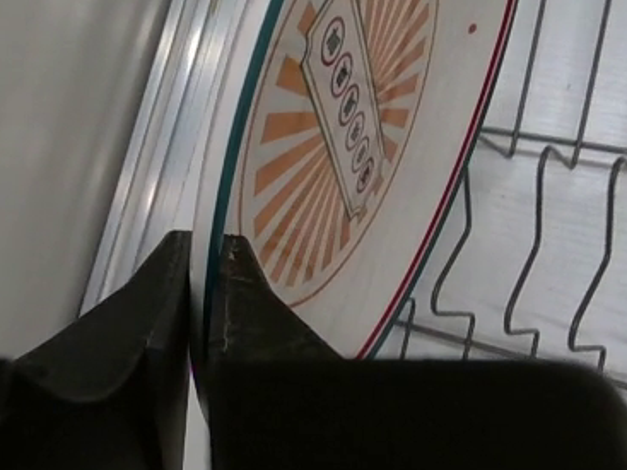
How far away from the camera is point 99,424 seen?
0.197 ft

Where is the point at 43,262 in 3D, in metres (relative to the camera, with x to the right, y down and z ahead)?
(-0.181, 0.019, 0.436)

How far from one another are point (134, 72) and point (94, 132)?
0.054 meters

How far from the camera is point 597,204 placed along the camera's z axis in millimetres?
363

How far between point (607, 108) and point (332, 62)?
0.807ft

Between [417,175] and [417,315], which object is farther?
[417,315]

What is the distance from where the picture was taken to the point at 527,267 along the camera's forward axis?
37.0cm

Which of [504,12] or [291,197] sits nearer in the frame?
[291,197]

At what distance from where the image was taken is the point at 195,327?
11.8cm

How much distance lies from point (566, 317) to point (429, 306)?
0.068m

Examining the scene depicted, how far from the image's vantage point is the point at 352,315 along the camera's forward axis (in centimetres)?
24.9

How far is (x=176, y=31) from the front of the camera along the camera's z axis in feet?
1.491

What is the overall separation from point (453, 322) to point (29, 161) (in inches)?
10.46

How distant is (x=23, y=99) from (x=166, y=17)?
0.140 metres

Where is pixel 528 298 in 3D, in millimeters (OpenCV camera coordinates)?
(111, 32, 370)

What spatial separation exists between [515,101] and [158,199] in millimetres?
230

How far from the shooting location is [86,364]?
0.076m

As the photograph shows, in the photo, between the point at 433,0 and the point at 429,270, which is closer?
the point at 433,0

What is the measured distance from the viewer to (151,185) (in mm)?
447

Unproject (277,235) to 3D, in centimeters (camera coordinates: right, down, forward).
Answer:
(-1.0, 0.0, 17.8)

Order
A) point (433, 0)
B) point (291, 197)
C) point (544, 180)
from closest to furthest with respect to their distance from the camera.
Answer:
point (291, 197) < point (433, 0) < point (544, 180)

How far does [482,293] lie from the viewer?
1.234 feet

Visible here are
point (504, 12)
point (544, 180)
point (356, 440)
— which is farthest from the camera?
point (544, 180)
